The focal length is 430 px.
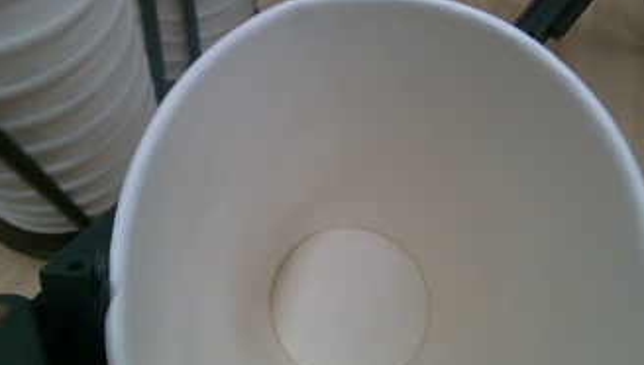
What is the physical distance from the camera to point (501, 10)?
1.161ft

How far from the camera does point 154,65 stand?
0.182 meters

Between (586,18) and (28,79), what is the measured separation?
415 mm

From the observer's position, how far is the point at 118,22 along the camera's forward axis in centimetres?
13.2

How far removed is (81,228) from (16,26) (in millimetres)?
99

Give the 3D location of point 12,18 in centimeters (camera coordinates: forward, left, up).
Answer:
(9.7, 7.2, 3.8)

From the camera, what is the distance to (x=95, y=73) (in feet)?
0.417

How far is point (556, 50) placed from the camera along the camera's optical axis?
34.6 centimetres

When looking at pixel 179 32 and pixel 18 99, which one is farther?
pixel 179 32

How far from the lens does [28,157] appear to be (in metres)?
0.119

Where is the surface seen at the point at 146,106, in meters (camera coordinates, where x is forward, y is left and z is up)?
(0.174, 0.073, 0.031)

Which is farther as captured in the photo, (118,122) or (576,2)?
(576,2)

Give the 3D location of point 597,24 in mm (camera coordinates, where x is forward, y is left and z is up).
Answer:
(374, -234, 134)

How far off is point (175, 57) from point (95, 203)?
9.3 centimetres

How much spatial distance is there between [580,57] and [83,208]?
0.368 metres

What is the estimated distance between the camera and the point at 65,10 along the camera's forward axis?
10.7 centimetres

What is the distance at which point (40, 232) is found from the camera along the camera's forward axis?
186 mm

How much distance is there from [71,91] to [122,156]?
4.7cm

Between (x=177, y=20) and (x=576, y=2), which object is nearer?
(x=576, y=2)

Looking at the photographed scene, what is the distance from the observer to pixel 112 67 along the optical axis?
0.135 meters

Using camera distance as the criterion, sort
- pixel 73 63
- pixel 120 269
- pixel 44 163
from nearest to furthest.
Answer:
pixel 120 269
pixel 73 63
pixel 44 163

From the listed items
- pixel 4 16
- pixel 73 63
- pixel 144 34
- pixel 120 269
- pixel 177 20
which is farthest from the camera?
pixel 177 20

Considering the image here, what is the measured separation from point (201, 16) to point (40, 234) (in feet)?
0.418
